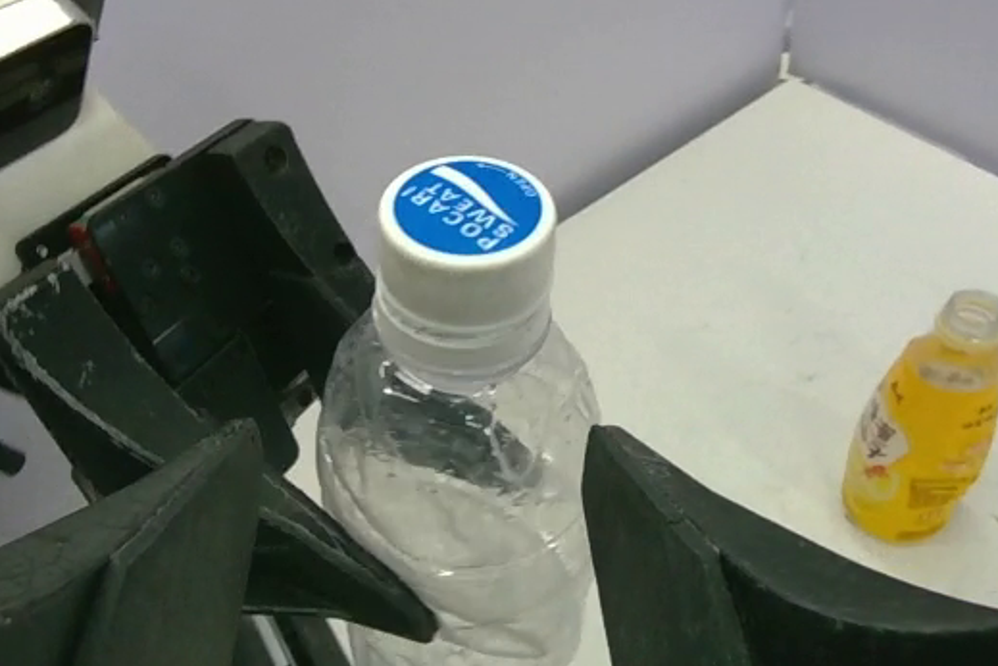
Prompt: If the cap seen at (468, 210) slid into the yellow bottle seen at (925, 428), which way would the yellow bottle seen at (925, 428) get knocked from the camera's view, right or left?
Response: right

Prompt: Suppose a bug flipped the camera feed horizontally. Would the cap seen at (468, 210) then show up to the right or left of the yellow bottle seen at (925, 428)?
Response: right

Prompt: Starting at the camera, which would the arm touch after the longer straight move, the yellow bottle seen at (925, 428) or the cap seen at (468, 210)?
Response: the yellow bottle

